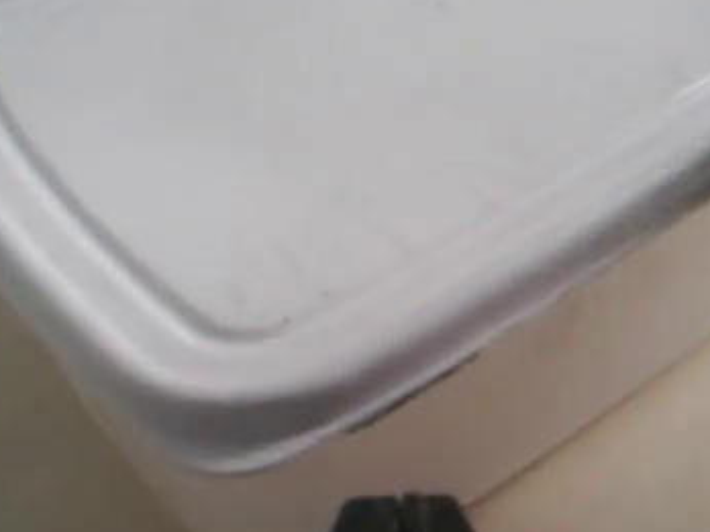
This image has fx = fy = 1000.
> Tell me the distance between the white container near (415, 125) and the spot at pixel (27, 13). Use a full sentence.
The direct distance between the white container near (415, 125) and the spot at pixel (27, 13) works out to 8.2 centimeters.
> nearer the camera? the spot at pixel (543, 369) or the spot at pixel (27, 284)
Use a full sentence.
Of the spot at pixel (27, 284) and the spot at pixel (543, 369), the one nearer the lens is the spot at pixel (27, 284).
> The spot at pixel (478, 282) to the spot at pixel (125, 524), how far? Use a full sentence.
From the spot at pixel (478, 282) to the spot at pixel (125, 524) it is 9.3 centimeters.
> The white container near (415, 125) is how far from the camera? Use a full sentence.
Measured from the camera, the white container near (415, 125) is 16.0 centimeters away.
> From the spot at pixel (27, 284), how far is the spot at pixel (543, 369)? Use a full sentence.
A straight line from the spot at pixel (27, 284) to the spot at pixel (543, 369) would be 10.4 centimeters long.
